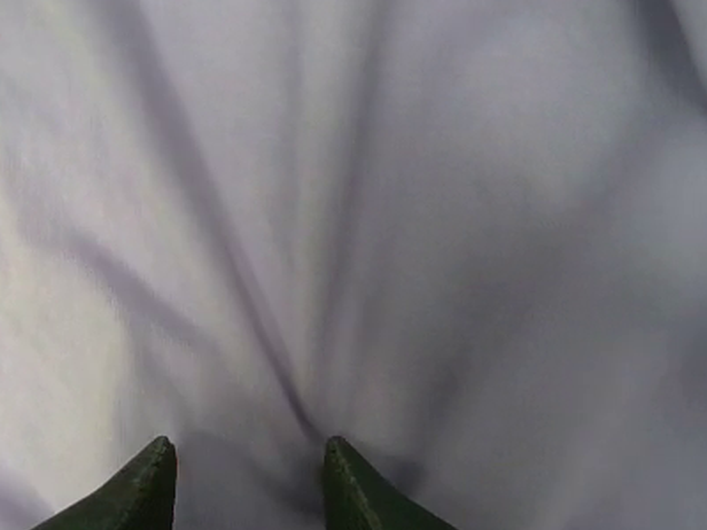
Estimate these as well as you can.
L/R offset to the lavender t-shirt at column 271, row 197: Right 0.5 cm.
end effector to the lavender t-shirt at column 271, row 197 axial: 5.1 cm.
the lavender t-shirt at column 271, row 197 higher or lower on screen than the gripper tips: Higher.
